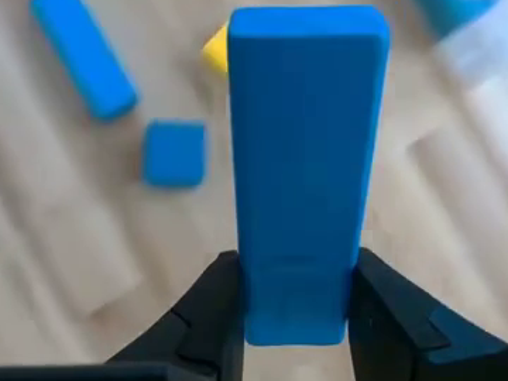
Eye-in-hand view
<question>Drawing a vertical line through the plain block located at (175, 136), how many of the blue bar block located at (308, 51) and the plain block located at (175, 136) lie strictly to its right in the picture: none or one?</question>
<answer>One</answer>
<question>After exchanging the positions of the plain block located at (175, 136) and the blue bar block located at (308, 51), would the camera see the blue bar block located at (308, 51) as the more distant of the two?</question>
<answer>Yes</answer>
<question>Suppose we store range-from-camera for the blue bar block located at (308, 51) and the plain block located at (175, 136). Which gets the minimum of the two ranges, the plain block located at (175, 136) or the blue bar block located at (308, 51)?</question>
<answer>The blue bar block</answer>
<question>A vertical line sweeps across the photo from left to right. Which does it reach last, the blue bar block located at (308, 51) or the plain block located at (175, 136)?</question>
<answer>The blue bar block</answer>
